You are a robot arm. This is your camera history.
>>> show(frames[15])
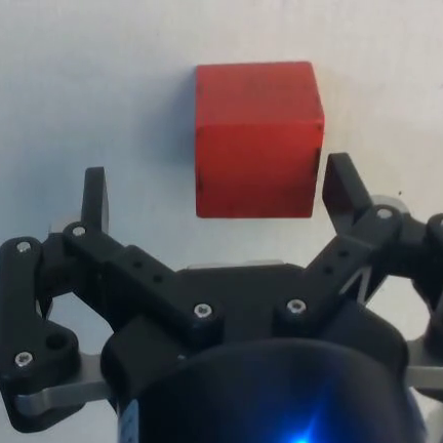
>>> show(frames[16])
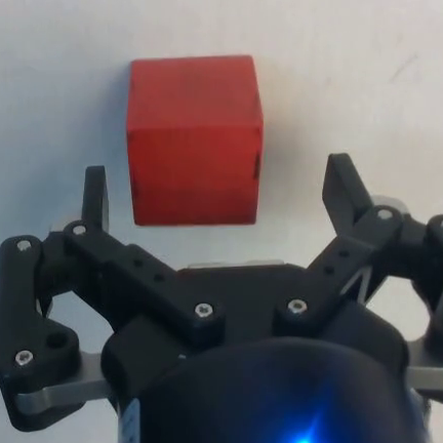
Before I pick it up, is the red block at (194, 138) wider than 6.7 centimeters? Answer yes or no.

No

